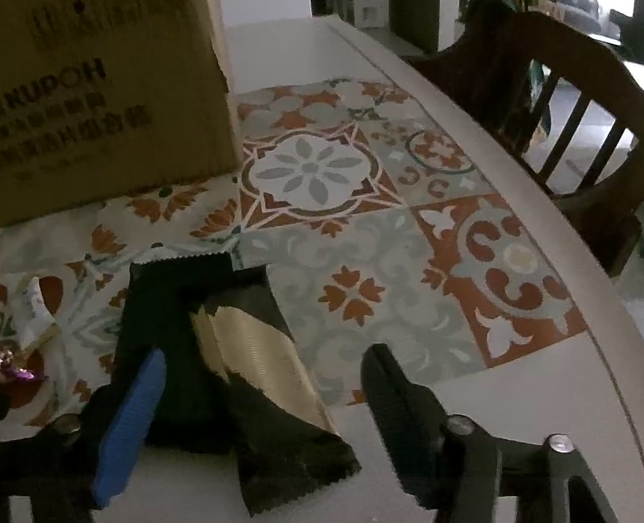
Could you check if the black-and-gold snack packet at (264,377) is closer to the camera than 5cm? No.
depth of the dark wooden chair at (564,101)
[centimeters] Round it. That's 191cm.
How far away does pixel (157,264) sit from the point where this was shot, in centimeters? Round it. Around 16cm.
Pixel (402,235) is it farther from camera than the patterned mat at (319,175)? No.
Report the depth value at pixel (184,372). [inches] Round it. Close to 5in.
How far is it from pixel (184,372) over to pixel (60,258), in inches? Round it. It comes to 5in.
